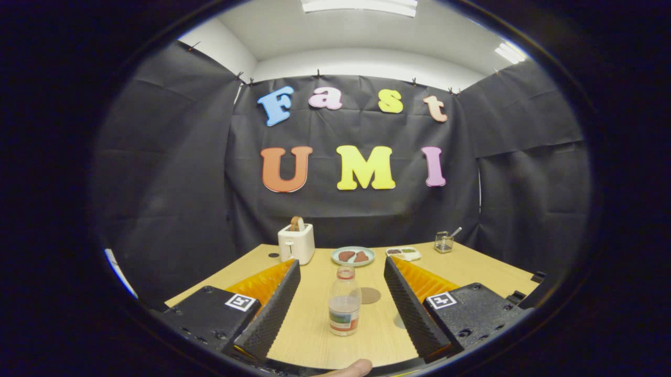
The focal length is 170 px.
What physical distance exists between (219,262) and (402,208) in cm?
114.2

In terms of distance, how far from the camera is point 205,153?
728 millimetres

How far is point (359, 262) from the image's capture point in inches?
24.67

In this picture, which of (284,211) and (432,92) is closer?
(284,211)

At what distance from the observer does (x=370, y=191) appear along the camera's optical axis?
966mm

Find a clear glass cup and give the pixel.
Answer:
[444,241]

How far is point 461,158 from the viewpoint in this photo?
1.02 metres

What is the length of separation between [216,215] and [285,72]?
1381mm

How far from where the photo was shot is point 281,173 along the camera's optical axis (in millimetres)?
956

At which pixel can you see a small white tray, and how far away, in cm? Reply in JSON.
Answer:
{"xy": [403, 253], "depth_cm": 71.2}

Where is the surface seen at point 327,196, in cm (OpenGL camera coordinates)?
(-7.1, -0.6, -95.2)

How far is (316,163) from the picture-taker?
971 millimetres

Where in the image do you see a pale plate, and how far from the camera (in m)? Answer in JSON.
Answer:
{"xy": [353, 256], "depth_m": 0.719}

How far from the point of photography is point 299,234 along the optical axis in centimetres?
64.5

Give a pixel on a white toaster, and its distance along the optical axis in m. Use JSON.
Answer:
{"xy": [296, 241], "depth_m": 0.636}

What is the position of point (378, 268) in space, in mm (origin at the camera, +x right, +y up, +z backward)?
(147, -323, -590)

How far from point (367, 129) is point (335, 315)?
108.2 cm

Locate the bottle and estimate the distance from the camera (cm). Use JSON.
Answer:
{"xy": [345, 301], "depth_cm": 23.8}

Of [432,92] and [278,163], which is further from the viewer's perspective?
[432,92]

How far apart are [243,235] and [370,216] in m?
0.78

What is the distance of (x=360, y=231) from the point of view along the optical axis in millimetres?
937

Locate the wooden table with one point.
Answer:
[314,324]
